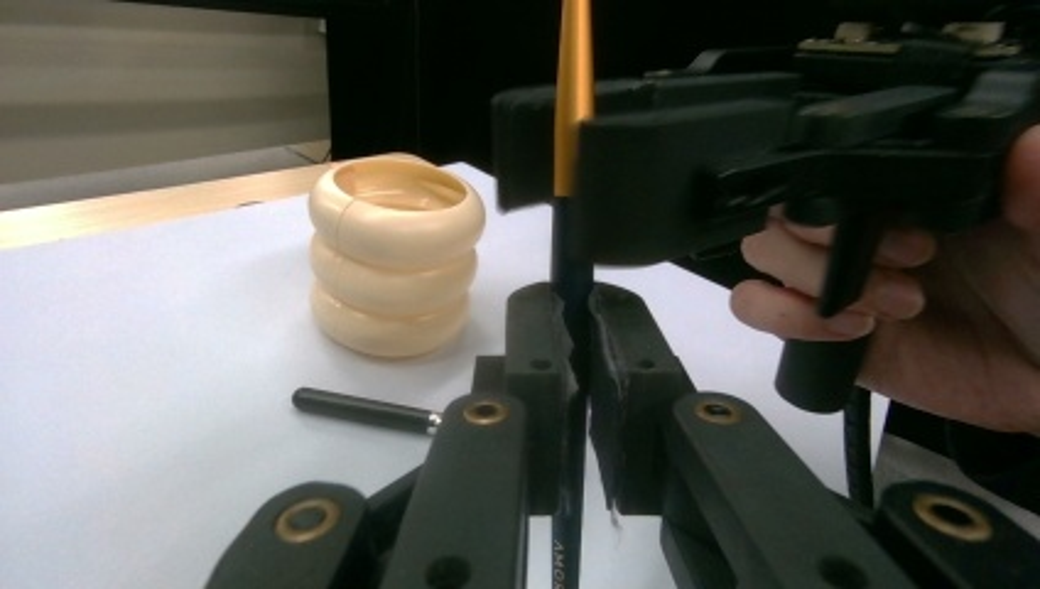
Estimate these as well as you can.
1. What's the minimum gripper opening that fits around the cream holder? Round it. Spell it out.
Ten centimetres
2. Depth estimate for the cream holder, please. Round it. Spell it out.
Twenty-eight centimetres
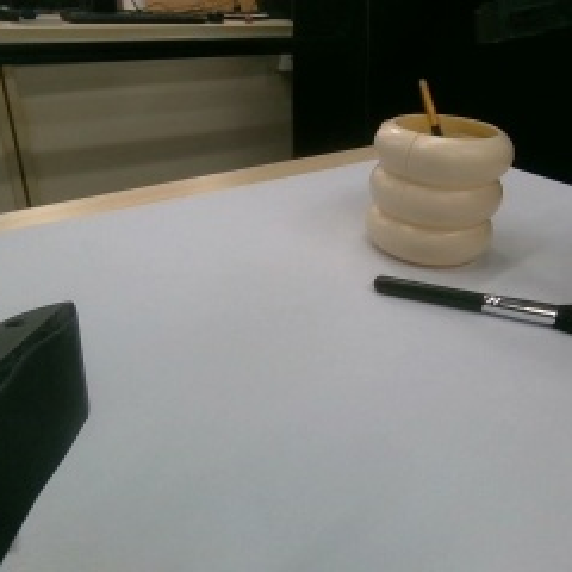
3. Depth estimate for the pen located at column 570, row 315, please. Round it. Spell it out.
Thirty-three centimetres
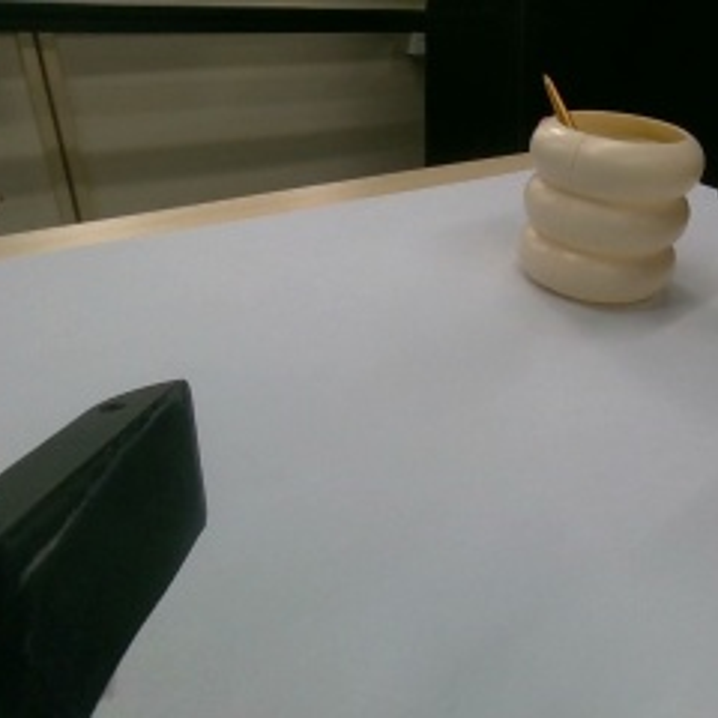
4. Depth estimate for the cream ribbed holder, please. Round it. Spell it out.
Thirty-five centimetres
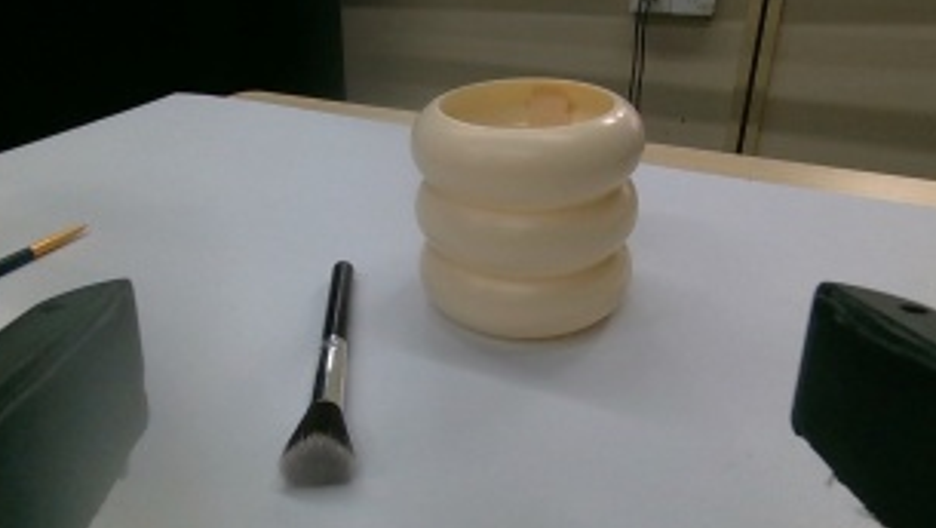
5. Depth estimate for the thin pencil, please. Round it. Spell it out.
Forty-three centimetres
